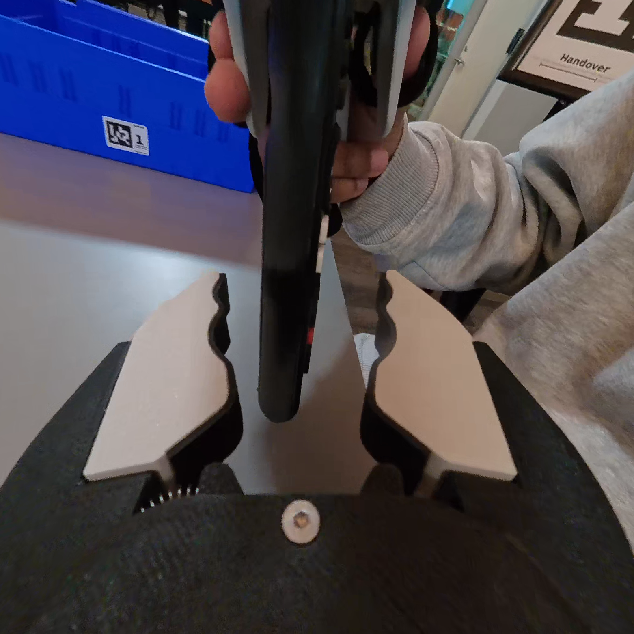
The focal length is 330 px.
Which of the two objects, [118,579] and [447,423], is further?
[447,423]

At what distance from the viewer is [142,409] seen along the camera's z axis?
72 mm

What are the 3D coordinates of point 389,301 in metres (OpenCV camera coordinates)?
(0.023, -0.005, 0.108)

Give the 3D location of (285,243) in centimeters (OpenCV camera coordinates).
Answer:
(-1.0, -2.3, 9.8)

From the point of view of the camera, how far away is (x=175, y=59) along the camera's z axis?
42.0cm

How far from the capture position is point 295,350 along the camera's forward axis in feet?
0.40

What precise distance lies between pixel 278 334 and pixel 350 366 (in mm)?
138

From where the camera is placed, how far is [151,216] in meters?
0.29

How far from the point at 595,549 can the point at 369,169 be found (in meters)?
0.16

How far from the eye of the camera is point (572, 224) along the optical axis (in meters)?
0.27

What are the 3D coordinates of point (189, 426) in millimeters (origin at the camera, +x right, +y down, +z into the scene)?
(-27, 23, 69)

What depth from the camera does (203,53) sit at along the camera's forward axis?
1.382 ft

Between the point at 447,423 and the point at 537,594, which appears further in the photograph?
the point at 447,423

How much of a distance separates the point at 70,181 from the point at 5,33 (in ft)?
0.38

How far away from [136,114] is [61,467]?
351 millimetres

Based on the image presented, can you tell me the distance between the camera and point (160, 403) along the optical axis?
73 mm

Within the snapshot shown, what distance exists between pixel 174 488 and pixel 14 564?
0.078 feet

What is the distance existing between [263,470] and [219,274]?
4.45 inches

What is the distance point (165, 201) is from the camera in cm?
31.4

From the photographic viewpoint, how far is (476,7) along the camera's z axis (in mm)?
2869
